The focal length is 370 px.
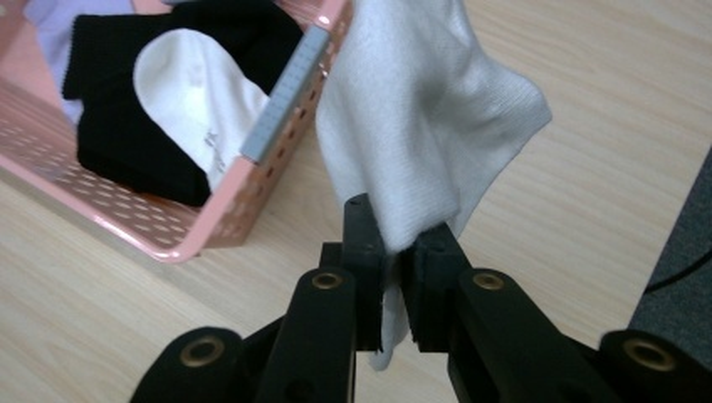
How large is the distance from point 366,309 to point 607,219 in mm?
228

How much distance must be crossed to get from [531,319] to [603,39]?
0.28 metres

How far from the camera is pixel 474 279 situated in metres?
0.07

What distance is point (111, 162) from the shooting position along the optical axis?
0.830 ft

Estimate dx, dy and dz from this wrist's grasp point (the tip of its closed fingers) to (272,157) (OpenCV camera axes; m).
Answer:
(-0.062, -0.035, 0.123)

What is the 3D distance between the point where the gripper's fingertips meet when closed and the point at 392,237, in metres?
0.03

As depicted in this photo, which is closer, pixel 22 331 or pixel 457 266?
pixel 457 266

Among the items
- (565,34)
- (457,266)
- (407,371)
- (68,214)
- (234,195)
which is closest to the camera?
(457,266)

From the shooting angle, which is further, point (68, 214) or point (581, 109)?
point (68, 214)

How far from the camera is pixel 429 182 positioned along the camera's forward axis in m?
0.09

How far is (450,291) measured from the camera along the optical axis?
77 millimetres

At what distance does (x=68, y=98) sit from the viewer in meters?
0.28

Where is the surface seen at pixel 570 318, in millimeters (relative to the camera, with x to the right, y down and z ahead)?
(137, 75, 232)

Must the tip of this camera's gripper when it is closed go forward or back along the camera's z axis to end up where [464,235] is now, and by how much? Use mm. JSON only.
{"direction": "forward", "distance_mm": 134}

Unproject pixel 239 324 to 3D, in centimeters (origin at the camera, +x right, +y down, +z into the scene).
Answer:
(-8.1, 8.7, 25.5)

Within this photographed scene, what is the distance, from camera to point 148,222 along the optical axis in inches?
8.45

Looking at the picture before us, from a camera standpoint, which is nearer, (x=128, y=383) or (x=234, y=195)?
(x=234, y=195)

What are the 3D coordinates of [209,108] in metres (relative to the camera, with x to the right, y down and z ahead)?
(-0.101, -0.064, 0.252)

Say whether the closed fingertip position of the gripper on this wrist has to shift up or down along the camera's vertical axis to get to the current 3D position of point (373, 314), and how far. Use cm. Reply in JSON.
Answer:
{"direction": "down", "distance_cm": 1.8}

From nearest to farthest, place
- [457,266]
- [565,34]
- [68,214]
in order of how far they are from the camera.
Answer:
[457,266] < [565,34] < [68,214]

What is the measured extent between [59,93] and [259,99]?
187 mm

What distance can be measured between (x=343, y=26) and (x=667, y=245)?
0.93m

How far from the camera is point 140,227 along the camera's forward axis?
7.82 inches

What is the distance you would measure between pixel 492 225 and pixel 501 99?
16.4 cm

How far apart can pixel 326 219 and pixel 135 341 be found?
16.5 cm

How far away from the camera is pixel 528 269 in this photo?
0.24 meters

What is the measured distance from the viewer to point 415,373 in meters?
0.24
